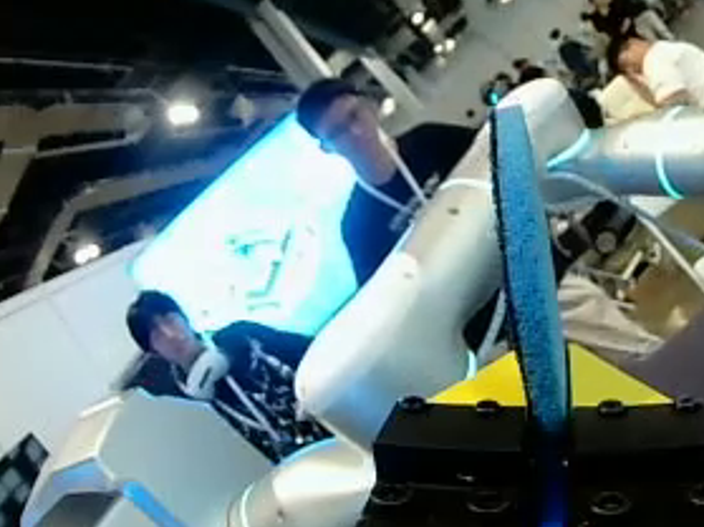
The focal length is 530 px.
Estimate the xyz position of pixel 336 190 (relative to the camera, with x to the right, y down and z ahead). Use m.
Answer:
(-0.057, -0.262, 1.950)

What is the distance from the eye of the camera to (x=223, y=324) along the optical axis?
1957 mm

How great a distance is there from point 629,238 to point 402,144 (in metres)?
2.290

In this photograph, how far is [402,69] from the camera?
746.8cm

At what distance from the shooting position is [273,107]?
753.1cm

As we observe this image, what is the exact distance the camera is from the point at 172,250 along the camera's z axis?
1926 millimetres

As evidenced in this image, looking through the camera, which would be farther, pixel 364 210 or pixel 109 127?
pixel 109 127

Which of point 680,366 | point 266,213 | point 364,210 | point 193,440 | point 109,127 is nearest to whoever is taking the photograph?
point 193,440

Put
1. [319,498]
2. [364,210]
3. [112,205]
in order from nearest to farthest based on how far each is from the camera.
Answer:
1. [319,498]
2. [364,210]
3. [112,205]

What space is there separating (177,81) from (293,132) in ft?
17.086

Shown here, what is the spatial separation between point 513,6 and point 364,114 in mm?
6504

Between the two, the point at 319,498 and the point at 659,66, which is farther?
the point at 659,66

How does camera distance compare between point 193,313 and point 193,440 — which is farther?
point 193,313

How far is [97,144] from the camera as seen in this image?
20.059ft

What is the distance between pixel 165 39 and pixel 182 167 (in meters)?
1.856

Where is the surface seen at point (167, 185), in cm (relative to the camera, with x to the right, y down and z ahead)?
(-263.1, -92.5, 710.9)

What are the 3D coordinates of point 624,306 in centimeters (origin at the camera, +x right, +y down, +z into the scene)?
(142.8, 27.0, 258.2)

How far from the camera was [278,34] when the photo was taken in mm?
6482

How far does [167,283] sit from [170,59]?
517.8cm

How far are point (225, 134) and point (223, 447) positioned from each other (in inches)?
287.80

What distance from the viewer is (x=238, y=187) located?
1926 mm

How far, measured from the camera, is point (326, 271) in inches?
77.26

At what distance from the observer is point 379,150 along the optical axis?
154.3cm
